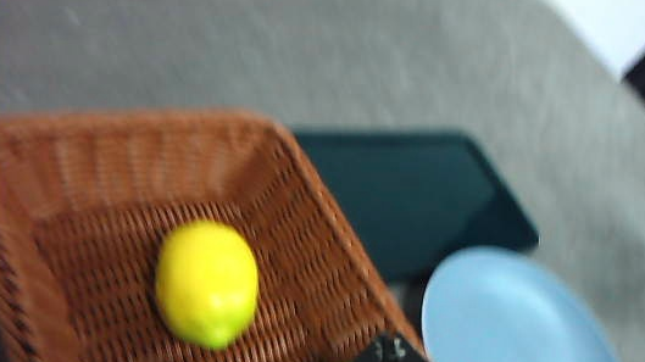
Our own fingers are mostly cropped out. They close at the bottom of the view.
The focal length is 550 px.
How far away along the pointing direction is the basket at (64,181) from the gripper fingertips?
20.6 centimeters

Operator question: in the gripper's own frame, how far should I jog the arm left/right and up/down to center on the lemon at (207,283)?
9.8 centimeters to the left; 5.5 centimeters down

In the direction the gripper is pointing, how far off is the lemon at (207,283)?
15.8 centimeters

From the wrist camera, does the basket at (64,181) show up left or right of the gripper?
left

